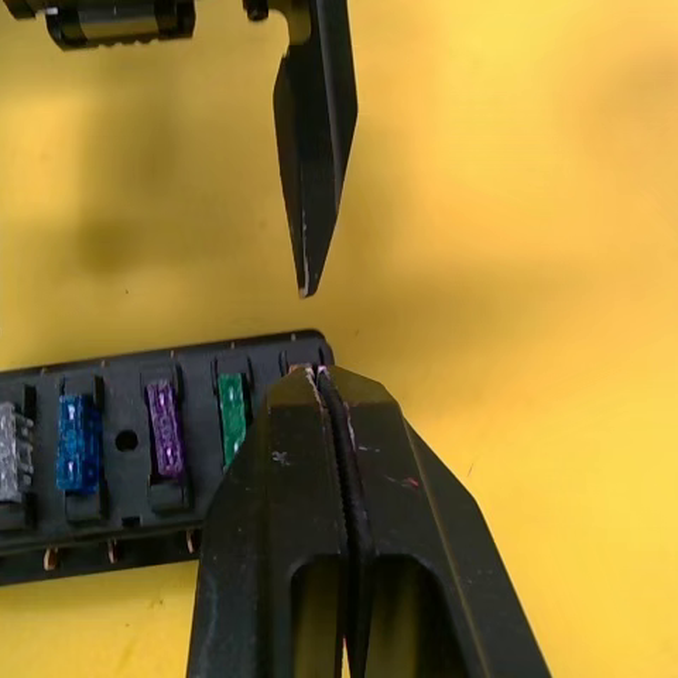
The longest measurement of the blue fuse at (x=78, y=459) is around 2.1 cm.
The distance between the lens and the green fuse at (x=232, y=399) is 12.2 cm.
